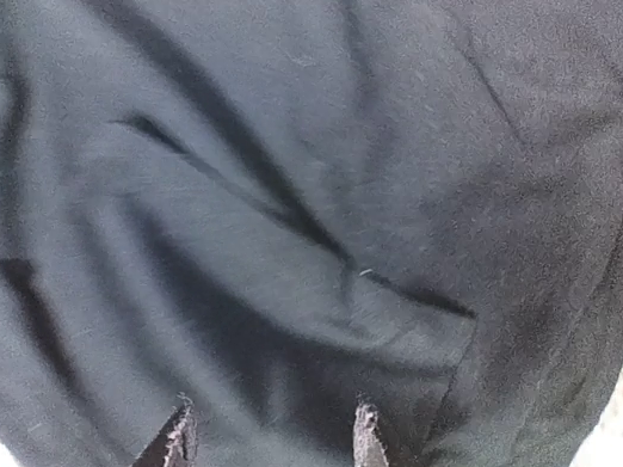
from the fingertips, is the black garment at 273,176 under 6.2 centimeters away
Answer yes or no.
Answer:
no
